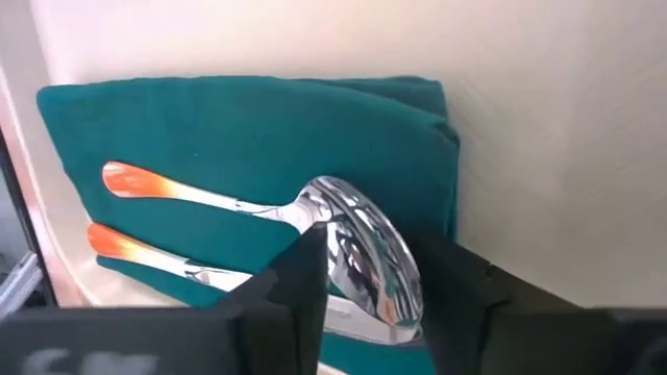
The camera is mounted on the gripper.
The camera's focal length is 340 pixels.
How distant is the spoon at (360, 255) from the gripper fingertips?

The spoon at (360, 255) lies roughly 1.1 cm from the fingertips.

